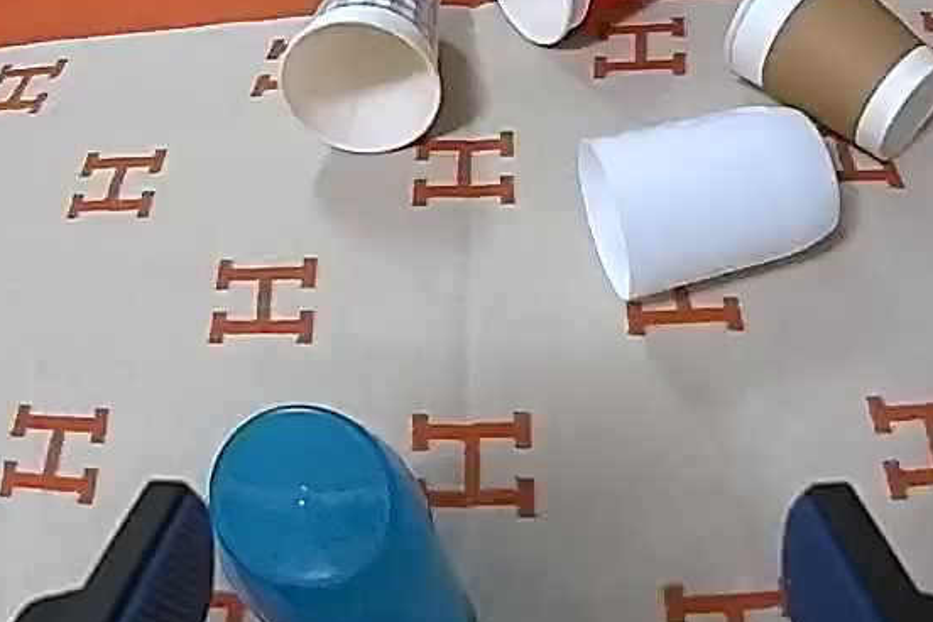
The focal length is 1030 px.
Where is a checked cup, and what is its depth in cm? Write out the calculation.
Location: (365, 66)
Edges: (284, 50), (440, 50)
Size in the image = 440 - 284 = 156 px
Actual size ~ 7.0 cm
Depth = focal length * actual size / size in the image = 1030 * 7.0 / 156 = 46.2 cm
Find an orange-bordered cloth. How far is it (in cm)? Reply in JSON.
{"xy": [663, 382], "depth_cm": 39.0}
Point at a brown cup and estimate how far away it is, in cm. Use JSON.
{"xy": [832, 43], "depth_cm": 42.7}
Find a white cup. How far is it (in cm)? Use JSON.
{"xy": [703, 200], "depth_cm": 38.3}
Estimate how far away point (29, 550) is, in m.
0.36
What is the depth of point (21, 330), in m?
0.44
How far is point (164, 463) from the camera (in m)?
0.39
